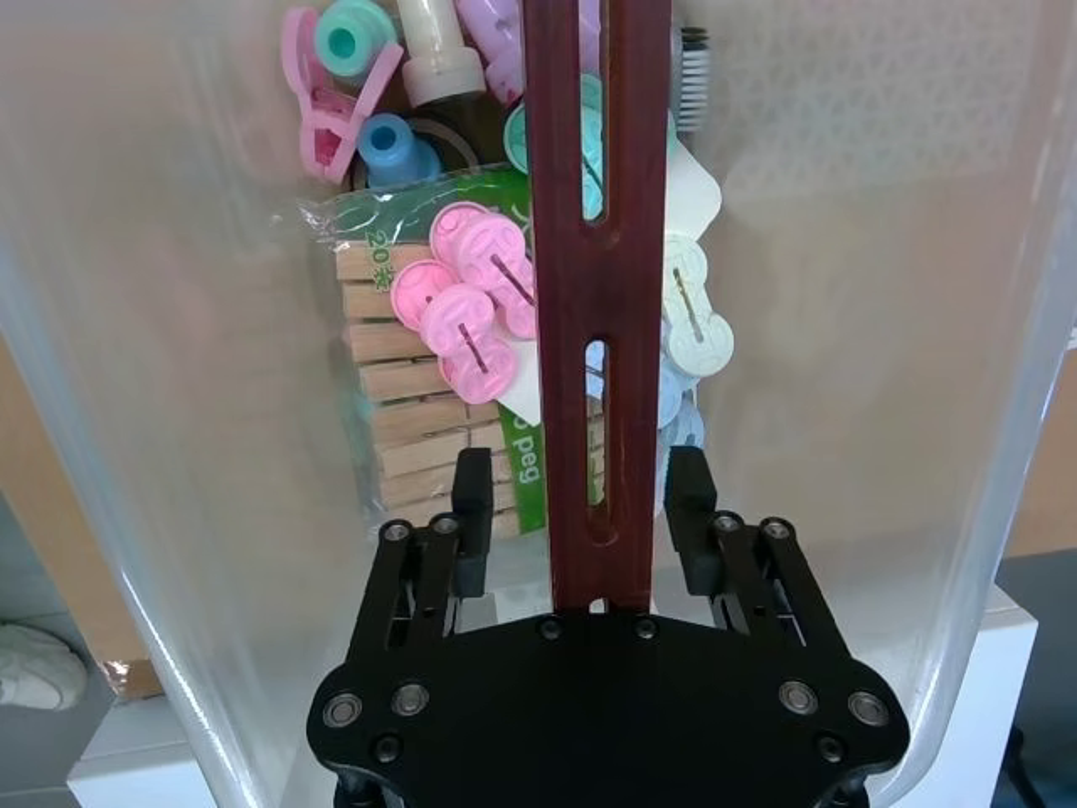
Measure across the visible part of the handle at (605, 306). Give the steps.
Real size ≈ 2.1 cm
Edge pixels: (537, 306), (660, 306)
Size in the image = 660 − 537 = 123 px
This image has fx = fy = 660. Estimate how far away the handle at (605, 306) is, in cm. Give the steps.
Distance from the camera = focal length × real size ÷ size in the image = 660 × 2.1 ÷ 123 = 11.3 cm
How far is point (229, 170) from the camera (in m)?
0.228
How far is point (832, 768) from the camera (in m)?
0.098
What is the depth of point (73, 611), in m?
0.329
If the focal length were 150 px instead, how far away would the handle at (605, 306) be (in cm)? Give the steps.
Distance from the camera = focal length × real size ÷ size in the image = 150 × 2.1 ÷ 123 = 2.6 cm
